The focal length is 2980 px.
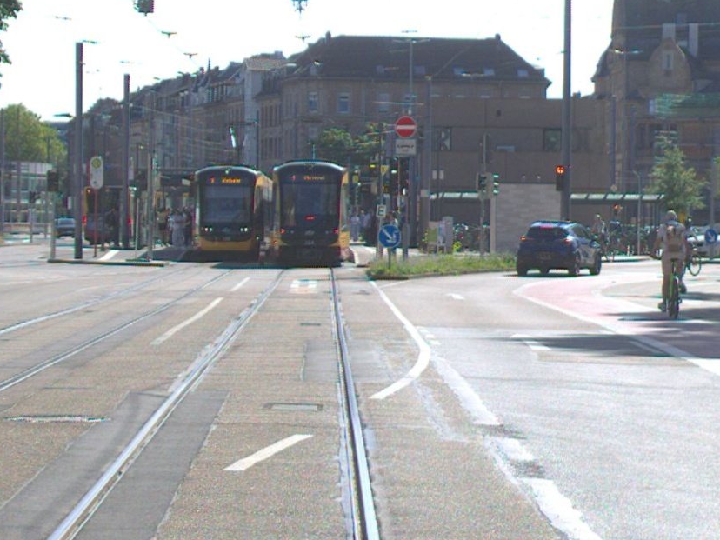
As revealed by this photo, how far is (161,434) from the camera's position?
20814mm

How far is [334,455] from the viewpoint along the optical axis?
19015 millimetres

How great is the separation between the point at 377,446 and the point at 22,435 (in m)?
2.43

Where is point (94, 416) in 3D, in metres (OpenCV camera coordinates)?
(-1.99, 1.08, 22.40)

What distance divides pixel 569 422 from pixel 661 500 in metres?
5.77

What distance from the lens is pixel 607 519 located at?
50.7 ft

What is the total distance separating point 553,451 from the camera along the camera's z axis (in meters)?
19.7

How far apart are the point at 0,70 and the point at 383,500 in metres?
51.1

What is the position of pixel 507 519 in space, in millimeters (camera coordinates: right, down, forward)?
(756, 1268, 15234)

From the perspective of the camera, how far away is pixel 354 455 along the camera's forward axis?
19052mm

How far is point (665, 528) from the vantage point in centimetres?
1525

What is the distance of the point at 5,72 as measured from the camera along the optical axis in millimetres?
66615

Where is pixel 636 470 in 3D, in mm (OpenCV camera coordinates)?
(1742, 1253, 18721)

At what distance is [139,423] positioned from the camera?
70.9 ft

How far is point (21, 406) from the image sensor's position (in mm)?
23407

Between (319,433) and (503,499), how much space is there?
4725mm

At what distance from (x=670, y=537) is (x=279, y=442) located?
223 inches

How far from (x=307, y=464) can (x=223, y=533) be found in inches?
152
